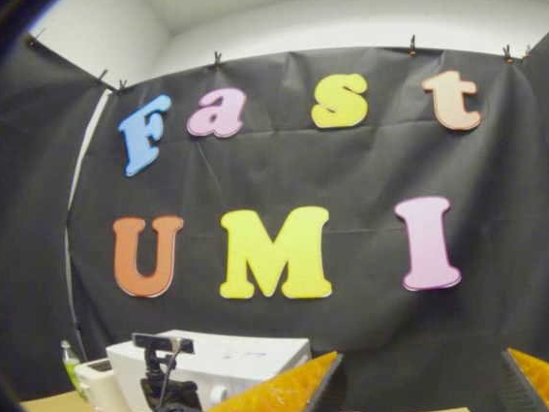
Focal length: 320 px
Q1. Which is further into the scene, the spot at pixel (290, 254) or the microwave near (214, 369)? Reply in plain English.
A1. In this photo, of the spot at pixel (290, 254) and the microwave near (214, 369), the more distant one is the spot at pixel (290, 254).

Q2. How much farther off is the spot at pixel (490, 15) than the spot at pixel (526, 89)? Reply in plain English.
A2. The depth of the spot at pixel (490, 15) minus the depth of the spot at pixel (526, 89) comes out to 26.7 centimetres.

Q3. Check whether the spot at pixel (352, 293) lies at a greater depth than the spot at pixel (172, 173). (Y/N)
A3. N.

